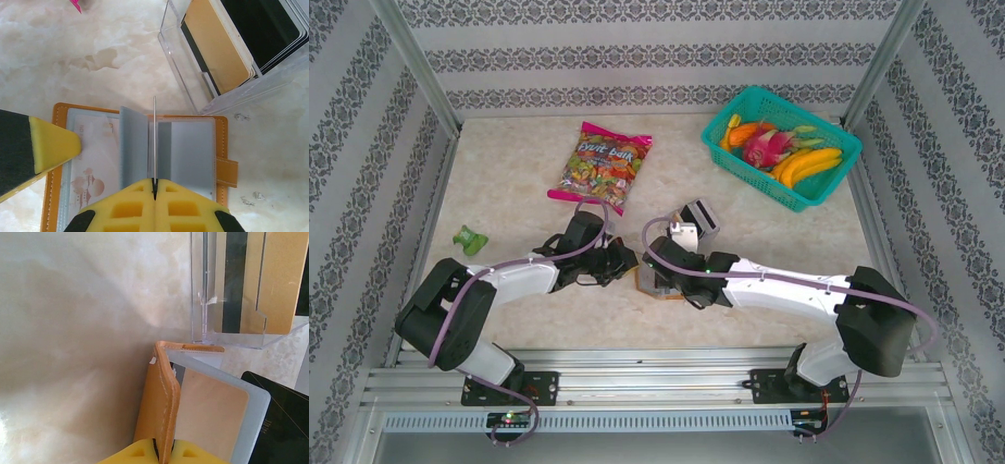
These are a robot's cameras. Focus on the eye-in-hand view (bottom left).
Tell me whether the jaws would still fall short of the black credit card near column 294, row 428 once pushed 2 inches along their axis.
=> no
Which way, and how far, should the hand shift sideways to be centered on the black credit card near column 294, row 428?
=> 6.5 centimetres to the right
